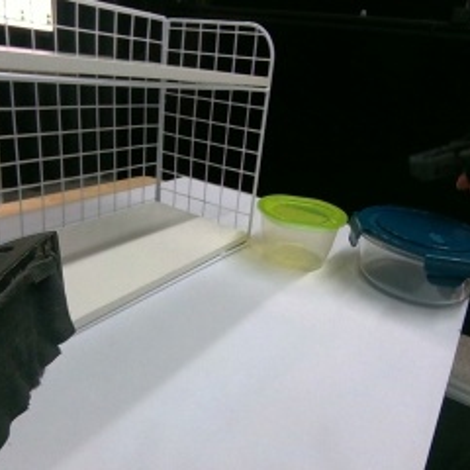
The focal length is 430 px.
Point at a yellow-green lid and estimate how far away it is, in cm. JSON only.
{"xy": [312, 220], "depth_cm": 48.7}
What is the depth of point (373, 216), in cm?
46.9
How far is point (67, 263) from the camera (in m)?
0.403
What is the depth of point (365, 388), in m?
0.310
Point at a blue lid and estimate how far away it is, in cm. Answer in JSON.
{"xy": [453, 247], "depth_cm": 41.9}
